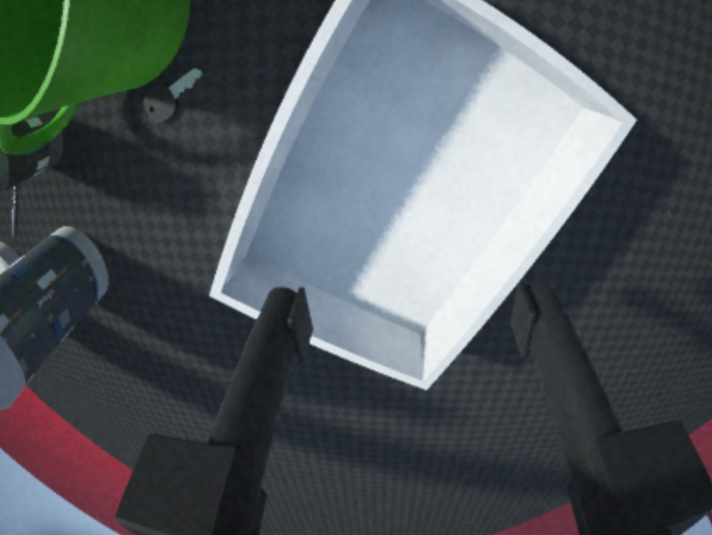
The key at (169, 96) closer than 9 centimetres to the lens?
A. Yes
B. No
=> B.
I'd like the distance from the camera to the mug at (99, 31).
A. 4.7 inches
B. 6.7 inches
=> A.
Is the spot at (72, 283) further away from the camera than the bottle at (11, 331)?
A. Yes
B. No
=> A.
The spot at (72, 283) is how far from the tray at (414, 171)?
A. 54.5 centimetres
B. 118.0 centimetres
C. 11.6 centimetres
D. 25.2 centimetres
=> D.
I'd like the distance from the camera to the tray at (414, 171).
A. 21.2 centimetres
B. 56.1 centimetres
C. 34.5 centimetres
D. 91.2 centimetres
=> A.
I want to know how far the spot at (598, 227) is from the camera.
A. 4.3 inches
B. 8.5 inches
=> B.
